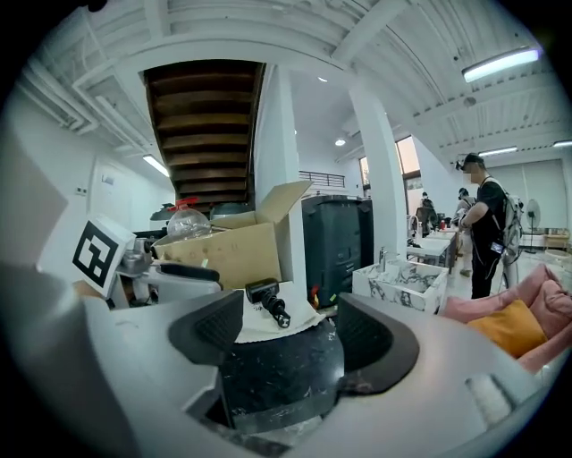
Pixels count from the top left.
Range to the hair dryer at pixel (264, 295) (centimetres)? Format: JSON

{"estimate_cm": 40.7}

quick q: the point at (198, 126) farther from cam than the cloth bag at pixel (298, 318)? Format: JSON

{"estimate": true}

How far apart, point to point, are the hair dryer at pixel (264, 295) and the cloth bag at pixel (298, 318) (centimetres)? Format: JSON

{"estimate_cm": 13.6}

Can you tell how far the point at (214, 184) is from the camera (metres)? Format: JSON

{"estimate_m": 2.104}

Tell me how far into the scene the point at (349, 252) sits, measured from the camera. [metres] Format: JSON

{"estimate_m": 1.054}

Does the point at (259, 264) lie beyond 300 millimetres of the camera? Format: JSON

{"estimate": true}

